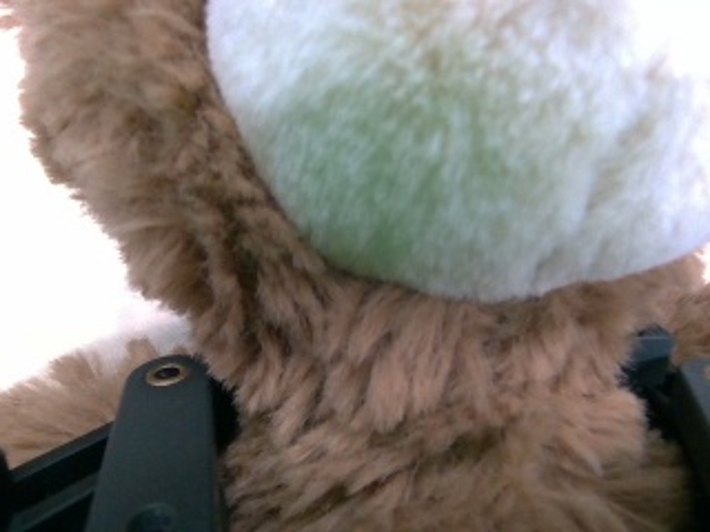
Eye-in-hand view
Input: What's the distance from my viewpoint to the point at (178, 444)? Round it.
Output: 6 centimetres.
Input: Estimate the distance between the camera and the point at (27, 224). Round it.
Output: 16 centimetres.
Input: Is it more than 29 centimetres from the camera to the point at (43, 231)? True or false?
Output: False.
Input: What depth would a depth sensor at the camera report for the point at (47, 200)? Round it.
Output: 16 centimetres.
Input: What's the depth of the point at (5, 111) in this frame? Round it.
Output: 17 centimetres.
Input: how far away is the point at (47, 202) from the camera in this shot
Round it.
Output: 16 centimetres.
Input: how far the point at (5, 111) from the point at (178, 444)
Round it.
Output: 17 centimetres.
